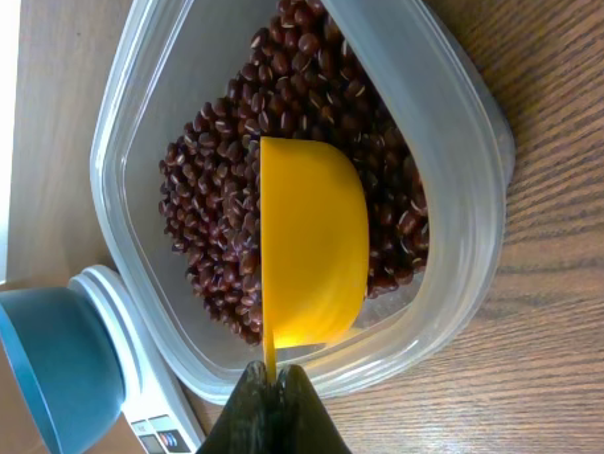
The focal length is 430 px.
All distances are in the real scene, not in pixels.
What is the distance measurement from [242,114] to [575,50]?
0.098 metres

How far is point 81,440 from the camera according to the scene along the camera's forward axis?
1.128 feet

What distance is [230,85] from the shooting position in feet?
0.494

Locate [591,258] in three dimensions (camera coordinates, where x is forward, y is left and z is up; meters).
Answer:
(0.126, -0.083, -0.009)

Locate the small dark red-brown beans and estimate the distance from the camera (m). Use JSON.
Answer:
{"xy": [206, 189], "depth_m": 0.171}

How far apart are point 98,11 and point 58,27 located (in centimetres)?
9.0

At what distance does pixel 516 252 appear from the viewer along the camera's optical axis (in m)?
0.141

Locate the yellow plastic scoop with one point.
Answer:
(312,242)

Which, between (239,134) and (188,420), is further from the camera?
(188,420)

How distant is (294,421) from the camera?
6.7cm

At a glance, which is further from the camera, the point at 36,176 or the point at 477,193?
the point at 36,176

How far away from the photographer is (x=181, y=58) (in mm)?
137

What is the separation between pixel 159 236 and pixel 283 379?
12.9cm

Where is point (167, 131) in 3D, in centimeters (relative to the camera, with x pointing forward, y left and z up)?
(16.8, 5.4, 3.8)

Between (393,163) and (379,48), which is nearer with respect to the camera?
(379,48)

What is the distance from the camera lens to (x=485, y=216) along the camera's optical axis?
80 mm

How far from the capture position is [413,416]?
192 millimetres

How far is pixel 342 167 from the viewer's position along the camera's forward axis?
0.383 feet

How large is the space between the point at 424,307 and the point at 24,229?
78.8 centimetres
